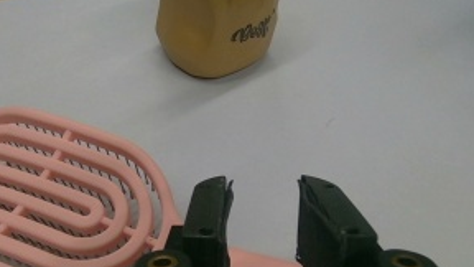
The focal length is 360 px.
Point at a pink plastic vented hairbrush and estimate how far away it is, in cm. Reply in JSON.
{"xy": [33, 200], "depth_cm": 14.3}
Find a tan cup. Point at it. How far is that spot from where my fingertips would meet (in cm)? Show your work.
Where the fingertips would meet: at (257, 210), depth ~ 11.4 cm
Tan cup: at (216, 22), depth ~ 21.6 cm
Forward = object depth - fingertip depth = 21.6 - 11.4 = 10.2 cm
Right of the fingertips ~ -1.6 cm
Down from the fingertips ~ -10.7 cm
Straight-line distance = sqrt(forward**2 + right**2 + down**2) = sqrt(10.2**2 + (-1.6)**2 + (-10.7)**2) = 14.9 cm
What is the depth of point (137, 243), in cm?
14.4
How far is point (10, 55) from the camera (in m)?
0.25
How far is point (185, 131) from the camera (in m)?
0.22
